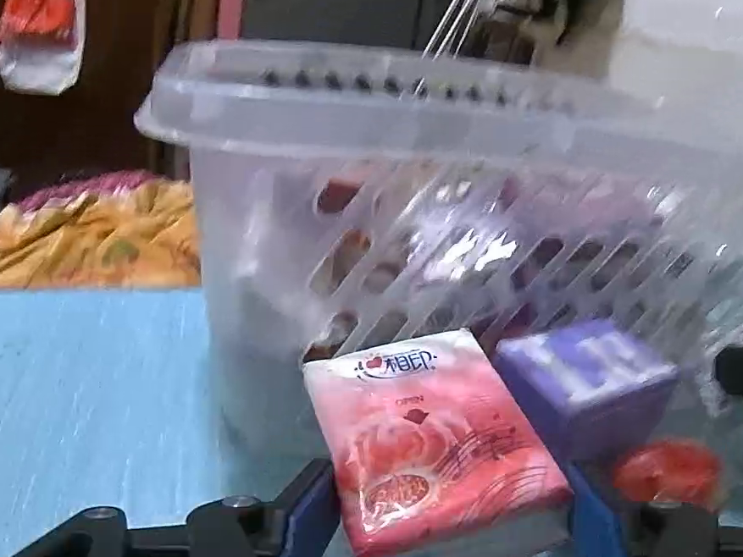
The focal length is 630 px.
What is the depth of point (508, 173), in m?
0.185
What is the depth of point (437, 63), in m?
0.333
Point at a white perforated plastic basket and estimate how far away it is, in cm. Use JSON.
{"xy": [377, 196], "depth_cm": 17.6}
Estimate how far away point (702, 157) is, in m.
0.198
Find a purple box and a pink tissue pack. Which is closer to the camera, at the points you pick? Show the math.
Purple box: pixel (589, 388), depth ≈ 18.3 cm
Pink tissue pack: pixel (448, 526), depth ≈ 12.0 cm
Comparison: 12.0 < 18.3
Closer: pink tissue pack
